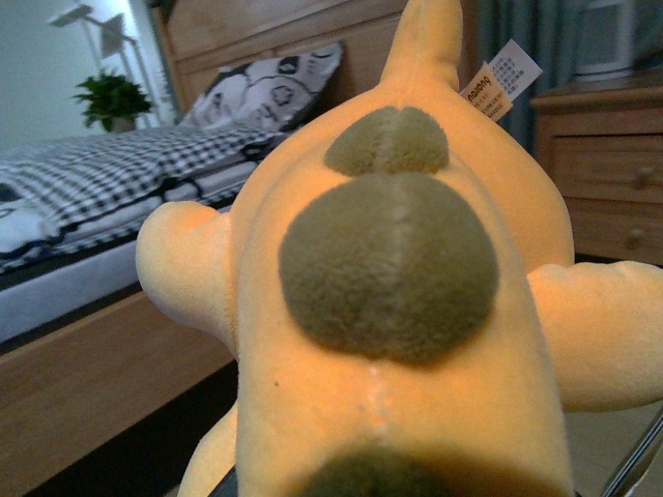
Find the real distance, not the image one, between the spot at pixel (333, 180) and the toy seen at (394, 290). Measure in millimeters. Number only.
25

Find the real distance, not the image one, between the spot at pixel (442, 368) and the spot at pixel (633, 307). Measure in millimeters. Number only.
69

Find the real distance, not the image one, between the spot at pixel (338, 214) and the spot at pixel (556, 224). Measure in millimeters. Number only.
94

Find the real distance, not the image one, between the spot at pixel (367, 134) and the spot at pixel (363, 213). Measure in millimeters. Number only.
18

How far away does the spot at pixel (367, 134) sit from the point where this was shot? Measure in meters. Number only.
0.071

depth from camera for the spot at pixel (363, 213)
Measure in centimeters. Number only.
6.1

